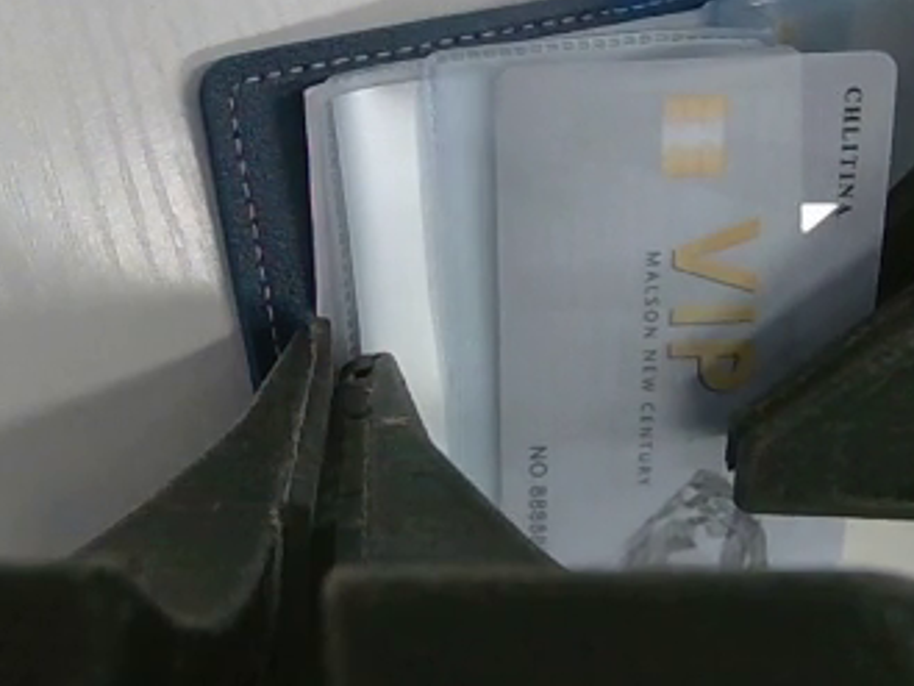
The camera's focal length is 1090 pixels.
the pale vip card at [687, 201] lateral side: right
